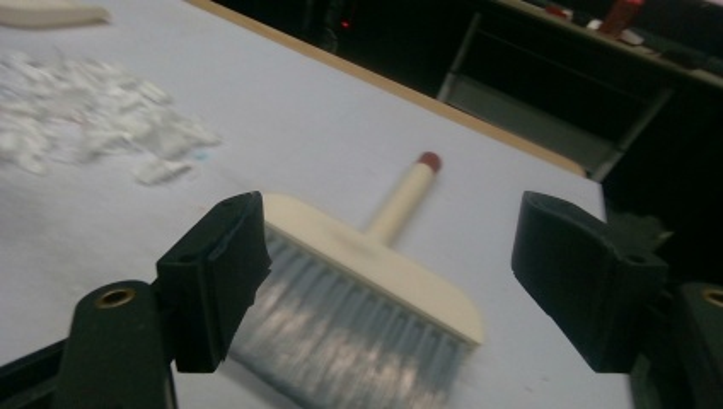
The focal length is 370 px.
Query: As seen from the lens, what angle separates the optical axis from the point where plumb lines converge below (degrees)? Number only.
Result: 52
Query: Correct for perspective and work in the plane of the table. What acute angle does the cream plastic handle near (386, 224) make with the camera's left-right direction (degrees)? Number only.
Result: 64
